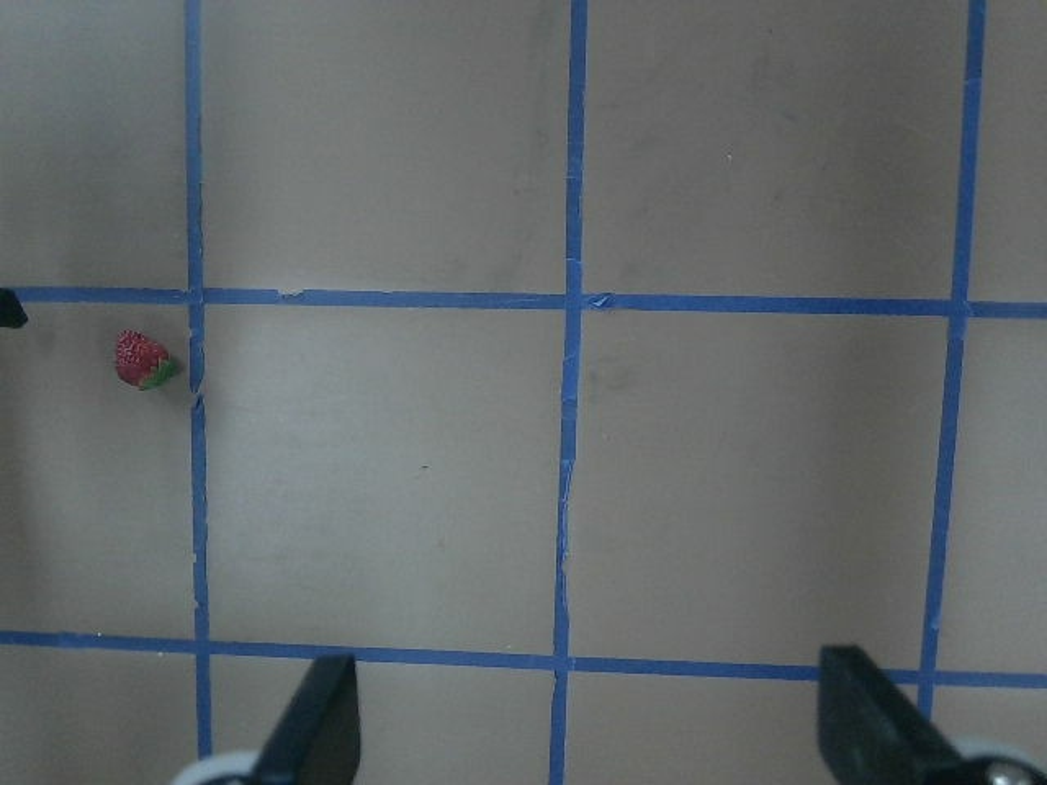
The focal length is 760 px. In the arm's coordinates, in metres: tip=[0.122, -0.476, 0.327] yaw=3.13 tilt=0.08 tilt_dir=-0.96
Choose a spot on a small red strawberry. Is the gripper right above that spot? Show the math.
Small red strawberry: at (148, 367)
Where the gripper would land: (575, 464)
Gap right in the image ~ -0.265 m
Gap up in the image ~ 0.069 m
Image right, in the arm's axes = (cos(yaw), sin(yaw)) = (cos(3.13), sin(3.13)) = (-1.000, 0.012)
Image up, in the arm's axes = (-sin(yaw), cos(yaw)) = (-0.012, -1.000)
Move = gap right * image right + gap up * image up = -0.265 * (-1.000, 0.012) + 0.069 * (-0.012, -1.000) = (0.264, -0.072) m
Goal = tip + move = (0.122, -0.476) + (0.264, -0.072) = (0.386, -0.548) m
Distance to move = sqrt(0.264**2 + (-0.072)**2) = 0.274 m
Lined up (within 0.02 m)? 0.274 >= 0.02, so no
